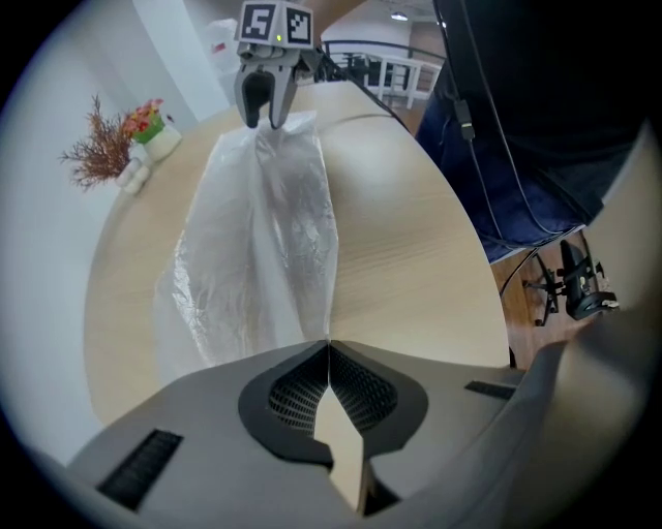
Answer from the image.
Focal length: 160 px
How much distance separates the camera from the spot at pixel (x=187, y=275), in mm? 161 mm.
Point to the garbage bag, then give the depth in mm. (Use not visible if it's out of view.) (x=259, y=248), 161 mm
